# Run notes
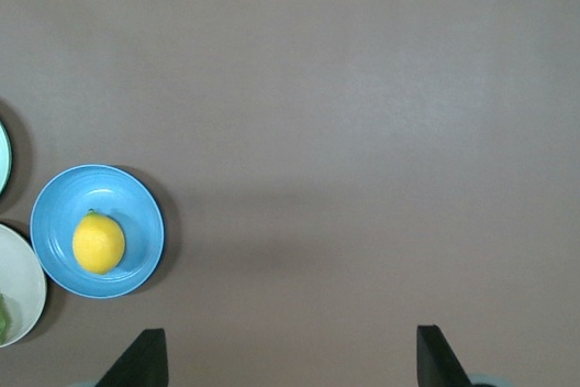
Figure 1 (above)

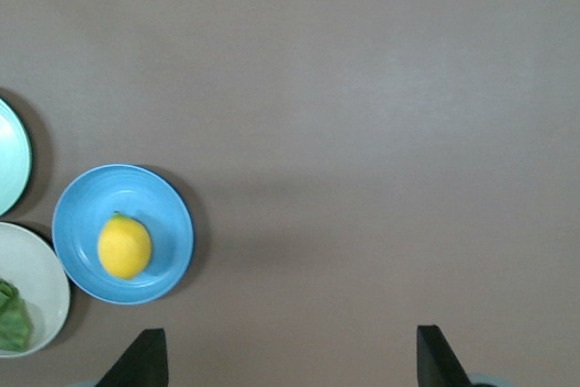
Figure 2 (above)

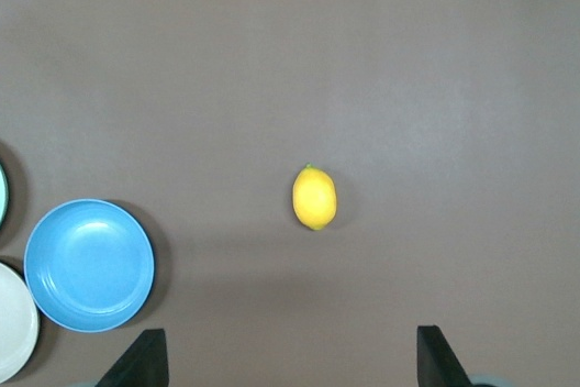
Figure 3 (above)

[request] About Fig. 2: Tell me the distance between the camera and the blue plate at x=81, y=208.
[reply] 597 millimeters.
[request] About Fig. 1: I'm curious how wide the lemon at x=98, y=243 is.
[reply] 69 millimeters.
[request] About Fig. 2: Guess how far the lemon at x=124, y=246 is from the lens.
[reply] 550 millimeters.
